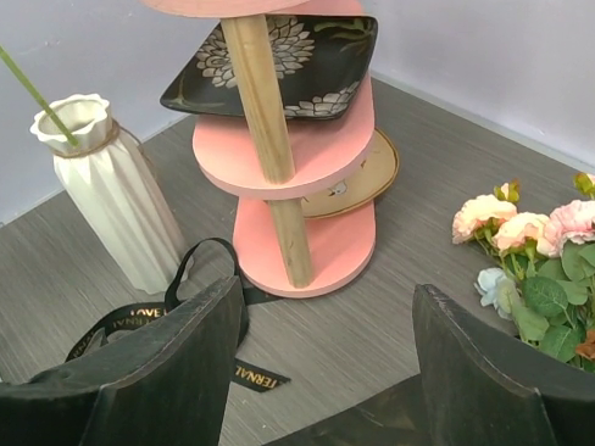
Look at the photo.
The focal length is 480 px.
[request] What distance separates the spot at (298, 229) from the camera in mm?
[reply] 472 mm.
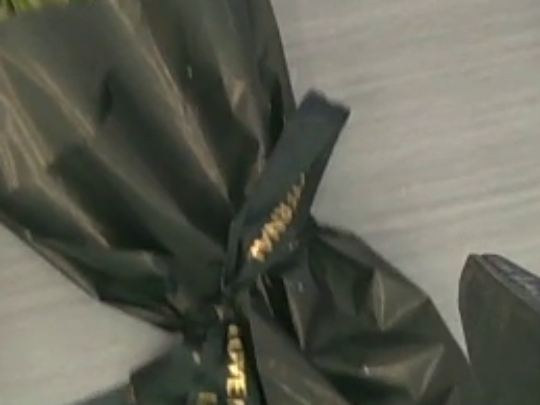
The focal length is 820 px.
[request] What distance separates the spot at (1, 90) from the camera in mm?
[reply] 434 mm.
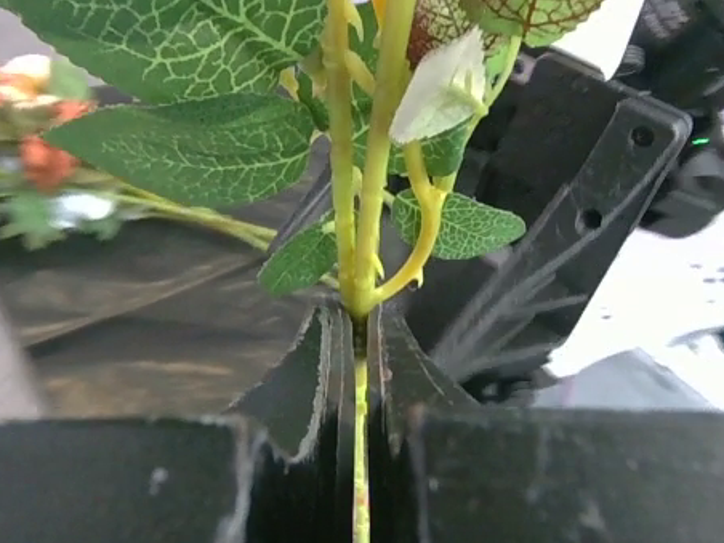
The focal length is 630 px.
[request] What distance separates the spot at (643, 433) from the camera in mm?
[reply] 34 mm.
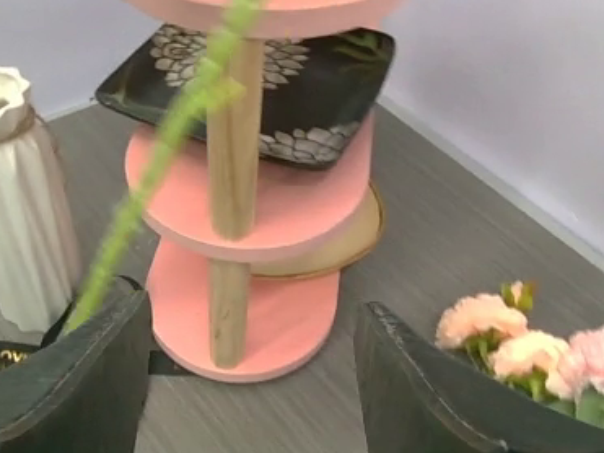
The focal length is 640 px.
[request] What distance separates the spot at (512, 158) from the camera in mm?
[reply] 771 mm.
